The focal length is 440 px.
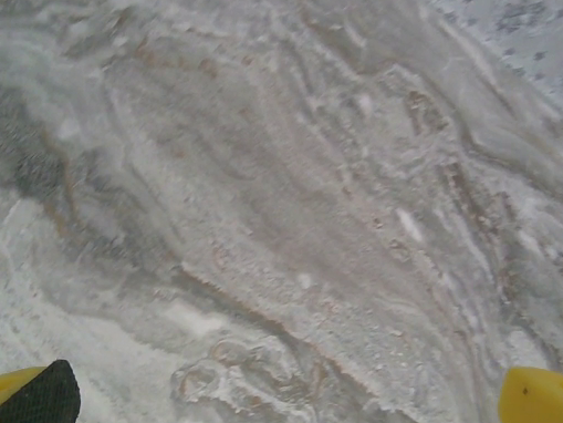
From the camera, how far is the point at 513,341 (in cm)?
37.6

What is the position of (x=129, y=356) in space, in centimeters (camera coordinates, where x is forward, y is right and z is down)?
(23.6, -8.4, 8.0)

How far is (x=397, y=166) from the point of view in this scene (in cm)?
37.6

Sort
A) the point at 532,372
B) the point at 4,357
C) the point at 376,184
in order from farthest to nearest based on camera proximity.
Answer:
the point at 376,184
the point at 4,357
the point at 532,372

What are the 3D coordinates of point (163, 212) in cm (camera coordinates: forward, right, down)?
(27.1, -7.4, 0.0)

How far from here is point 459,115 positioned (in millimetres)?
437

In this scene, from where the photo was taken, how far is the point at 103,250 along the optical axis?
0.247 metres

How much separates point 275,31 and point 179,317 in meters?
0.240

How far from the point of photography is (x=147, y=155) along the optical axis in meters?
0.278

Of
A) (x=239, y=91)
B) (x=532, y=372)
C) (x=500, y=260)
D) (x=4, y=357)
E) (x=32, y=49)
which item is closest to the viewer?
(x=532, y=372)

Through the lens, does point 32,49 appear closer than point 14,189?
No

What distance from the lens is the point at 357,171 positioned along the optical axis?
13.91 inches

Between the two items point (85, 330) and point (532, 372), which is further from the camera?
point (85, 330)

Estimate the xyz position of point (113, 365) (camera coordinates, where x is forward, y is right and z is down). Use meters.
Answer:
(0.231, -0.091, 0.084)

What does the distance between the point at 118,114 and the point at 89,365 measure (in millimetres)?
153

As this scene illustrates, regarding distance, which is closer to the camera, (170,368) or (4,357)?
(4,357)

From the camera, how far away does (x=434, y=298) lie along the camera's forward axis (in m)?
0.350

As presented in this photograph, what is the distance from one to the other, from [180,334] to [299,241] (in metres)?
0.104

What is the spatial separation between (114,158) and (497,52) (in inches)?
17.72

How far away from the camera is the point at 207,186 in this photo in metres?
0.290

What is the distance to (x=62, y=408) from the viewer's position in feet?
0.285

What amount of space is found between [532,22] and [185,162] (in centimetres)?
42.9

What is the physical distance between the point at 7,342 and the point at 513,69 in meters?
0.557
